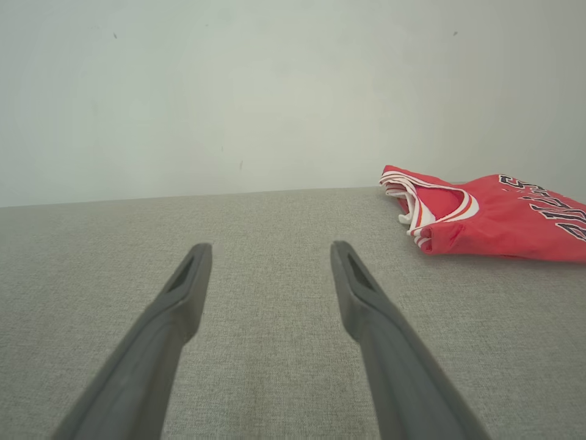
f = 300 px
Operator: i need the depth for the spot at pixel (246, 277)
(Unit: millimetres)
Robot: roughly 261 millimetres
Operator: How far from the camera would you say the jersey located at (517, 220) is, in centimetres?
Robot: roughly 27.9 centimetres
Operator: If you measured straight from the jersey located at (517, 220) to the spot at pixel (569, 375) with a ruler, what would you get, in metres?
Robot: roughly 0.146 metres
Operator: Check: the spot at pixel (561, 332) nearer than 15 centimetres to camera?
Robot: no
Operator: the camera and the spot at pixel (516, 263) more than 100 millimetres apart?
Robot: yes
